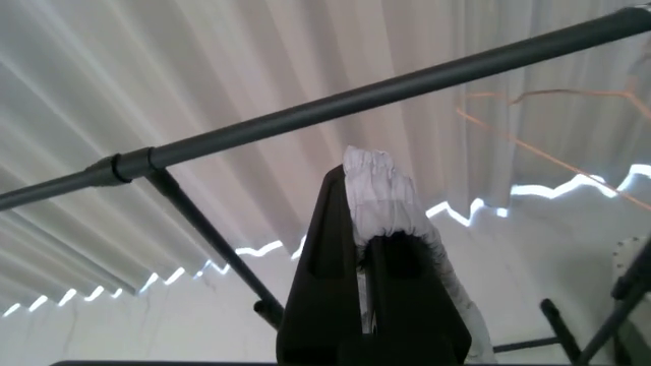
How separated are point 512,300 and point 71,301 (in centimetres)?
222.1

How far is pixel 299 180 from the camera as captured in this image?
1370 millimetres

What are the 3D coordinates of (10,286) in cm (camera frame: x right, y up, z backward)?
(-166.0, -53.3, -171.5)

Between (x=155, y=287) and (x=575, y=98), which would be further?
(x=155, y=287)

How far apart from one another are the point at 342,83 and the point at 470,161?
0.596m

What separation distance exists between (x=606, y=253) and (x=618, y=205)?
248 mm

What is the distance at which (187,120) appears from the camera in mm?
1092

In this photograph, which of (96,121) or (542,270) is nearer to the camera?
(96,121)

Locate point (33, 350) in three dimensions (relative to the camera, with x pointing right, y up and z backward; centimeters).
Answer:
(-151.5, -85.5, -168.7)

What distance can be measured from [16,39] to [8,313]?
1838 mm

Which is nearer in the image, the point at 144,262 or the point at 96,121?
the point at 96,121

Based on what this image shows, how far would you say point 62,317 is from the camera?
177.6cm

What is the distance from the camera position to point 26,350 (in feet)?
5.567

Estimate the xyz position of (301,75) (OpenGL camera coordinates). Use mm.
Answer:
(-75, 341, -1027)

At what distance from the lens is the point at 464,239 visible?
1.418m

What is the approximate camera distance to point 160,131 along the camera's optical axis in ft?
3.687

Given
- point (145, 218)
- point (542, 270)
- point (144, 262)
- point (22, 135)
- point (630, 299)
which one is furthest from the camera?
point (144, 262)

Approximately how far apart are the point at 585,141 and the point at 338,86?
3.245 ft

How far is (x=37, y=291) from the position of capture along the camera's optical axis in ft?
5.796

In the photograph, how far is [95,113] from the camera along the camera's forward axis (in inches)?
41.94

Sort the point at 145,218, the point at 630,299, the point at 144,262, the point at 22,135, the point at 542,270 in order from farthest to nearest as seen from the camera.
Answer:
the point at 144,262
the point at 145,218
the point at 542,270
the point at 22,135
the point at 630,299

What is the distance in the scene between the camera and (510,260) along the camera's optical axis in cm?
130.3

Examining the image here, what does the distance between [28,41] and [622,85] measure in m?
1.806
